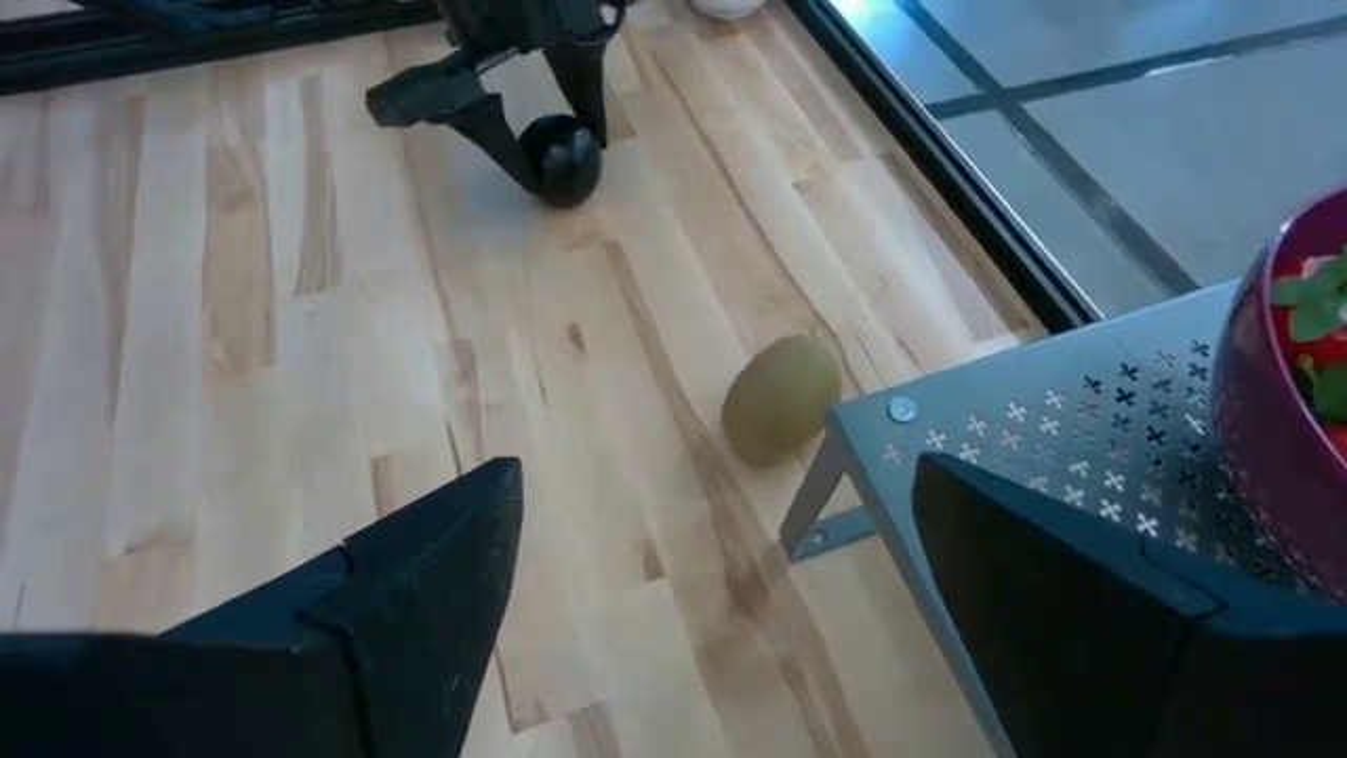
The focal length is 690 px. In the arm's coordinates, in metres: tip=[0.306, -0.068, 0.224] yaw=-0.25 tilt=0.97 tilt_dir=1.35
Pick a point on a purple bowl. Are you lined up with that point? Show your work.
Purple bowl: at (1284, 462)
Where the gripper would land, going straight down: (712, 720)
Error right in the image ≈ 0.133 m
Error up in the image ≈ 0.028 m
Image right, in the arm's axes = (cos(yaw), sin(yaw)) = (cos(-0.25), sin(-0.25)) = (0.969, -0.247)
Image up, in the arm's axes = (-sin(yaw), cos(yaw)) = (0.247, 0.969)
Move = error right × image right + error up × image up = 0.133 × (0.969, -0.247) + 0.028 × (0.247, 0.969) = (0.136, -0.006) m
Goal = tip + move = (0.306, -0.068) + (0.136, -0.006) = (0.442, -0.074) m
Length of the move = √(0.136² + (-0.006)²) = 0.136 m
Lined up (within 0.02 m)? 0.136 ≥ 0.02, so no
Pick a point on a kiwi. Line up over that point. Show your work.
Kiwi: at (783, 392)
Where the gripper would land, going straight down: (712, 720)
Error right in the image ≈ 0.039 m
Error up in the image ≈ 0.141 m
Image right, in the arm's axes = (cos(yaw), sin(yaw)) = (cos(-0.25), sin(-0.25)) = (0.969, -0.247)
Image up, in the arm's axes = (-sin(yaw), cos(yaw)) = (0.247, 0.969)
Move = error right × image right + error up × image up = 0.039 × (0.969, -0.247) + 0.141 × (0.247, 0.969) = (0.073, 0.127) m
Goal = tip + move = (0.306, -0.068) + (0.073, 0.127) = (0.379, 0.059) m
Length of the move = √(0.073² + 0.127²) = 0.146 m
Lined up before the move (within 0.02 m)? 0.146 ≥ 0.02, so no
